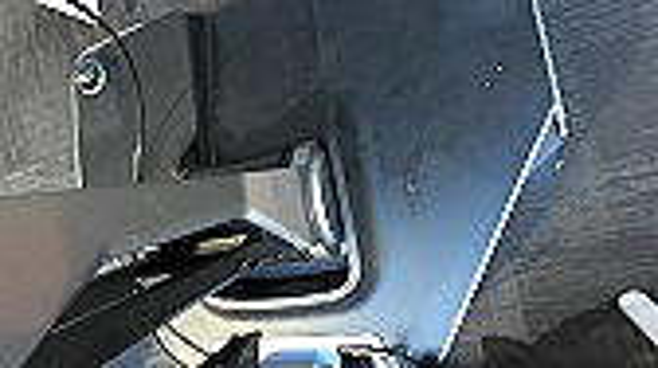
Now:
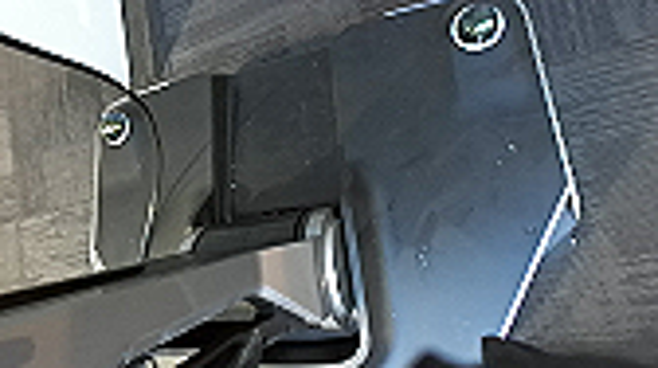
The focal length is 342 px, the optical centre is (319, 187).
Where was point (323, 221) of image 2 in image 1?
[307, 153]
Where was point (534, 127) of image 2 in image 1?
[522, 45]
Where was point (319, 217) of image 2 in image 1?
[303, 150]
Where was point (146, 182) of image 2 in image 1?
[129, 129]
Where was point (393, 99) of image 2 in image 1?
[377, 26]
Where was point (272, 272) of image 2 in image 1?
[257, 195]
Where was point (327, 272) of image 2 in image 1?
[314, 200]
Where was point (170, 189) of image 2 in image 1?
[154, 136]
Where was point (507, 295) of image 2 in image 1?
[492, 217]
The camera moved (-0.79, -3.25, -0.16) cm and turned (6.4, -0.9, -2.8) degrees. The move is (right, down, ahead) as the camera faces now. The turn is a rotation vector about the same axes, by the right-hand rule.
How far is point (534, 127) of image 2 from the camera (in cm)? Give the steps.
In image 1: (522, 45)
Lens distortion: small
Corrected for the turn = (522, 45) rotated by (-6.4, 0.9, 2.8) degrees = (527, 97)
Shift in y = 97 - 127 = -30 px
Pixels from centre = 97 - 187 = -90 px
Depth = (focal length * move down - pixels from centre * move ahead) / shift = (342 * (-3.25) - (-90) * (-0.16)) / (-30) = (-1111.5 - 14.4) / (-30) = -1125.9 / (-30) = 37.5 cm
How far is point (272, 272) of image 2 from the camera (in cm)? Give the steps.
In image 1: (257, 195)
Lens distortion: small
Corrected for the turn = (257, 195) rotated by (-6.4, 0.9, 2.8) degrees = (261, 230)
Shift in y = 230 - 272 = -42 px
Pixels from centre = 230 - 187 = 43 px
Depth = (focal length * move down - pixels from centre * move ahead) / shift = (342 * (-3.25) - 43 * (-0.16)) / (-42) = (-1111.5 - (-6.88)) / (-42) = -1104.62 / (-42) = 26.3 cm
